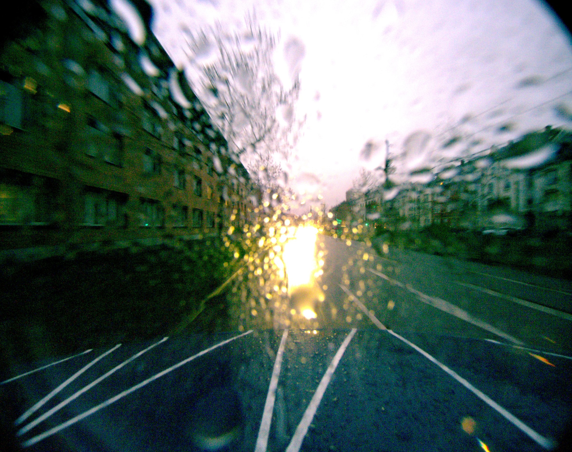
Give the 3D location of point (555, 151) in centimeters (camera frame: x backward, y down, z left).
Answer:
(-3043, -1160, -4060)

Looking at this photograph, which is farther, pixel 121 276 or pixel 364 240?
pixel 364 240

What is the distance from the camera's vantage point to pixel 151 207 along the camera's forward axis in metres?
15.3

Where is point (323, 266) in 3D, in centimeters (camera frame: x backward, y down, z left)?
(-858, 162, -155)

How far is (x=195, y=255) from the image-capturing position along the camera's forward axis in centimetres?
1065

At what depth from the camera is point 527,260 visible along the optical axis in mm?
8387

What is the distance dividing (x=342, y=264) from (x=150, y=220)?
14.3m

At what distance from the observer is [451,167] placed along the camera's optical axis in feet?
181

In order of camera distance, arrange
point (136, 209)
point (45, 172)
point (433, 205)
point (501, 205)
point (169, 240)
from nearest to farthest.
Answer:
1. point (45, 172)
2. point (136, 209)
3. point (169, 240)
4. point (501, 205)
5. point (433, 205)

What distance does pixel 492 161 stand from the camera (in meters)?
42.6

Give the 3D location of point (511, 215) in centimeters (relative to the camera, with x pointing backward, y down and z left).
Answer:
(-3599, -231, -4021)

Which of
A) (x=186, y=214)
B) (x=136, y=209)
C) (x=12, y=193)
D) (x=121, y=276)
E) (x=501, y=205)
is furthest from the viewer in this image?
(x=501, y=205)

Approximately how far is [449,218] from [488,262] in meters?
53.4

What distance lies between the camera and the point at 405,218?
68.3 m

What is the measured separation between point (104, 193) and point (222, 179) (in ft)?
22.2

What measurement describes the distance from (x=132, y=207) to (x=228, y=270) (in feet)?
32.4

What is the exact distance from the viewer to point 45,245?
798 cm

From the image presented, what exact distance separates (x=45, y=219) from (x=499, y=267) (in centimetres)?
1748

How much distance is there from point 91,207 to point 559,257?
2362cm

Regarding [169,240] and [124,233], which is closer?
[124,233]

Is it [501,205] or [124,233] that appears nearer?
[124,233]

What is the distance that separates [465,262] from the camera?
26.8 ft

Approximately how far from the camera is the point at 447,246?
14.8 m
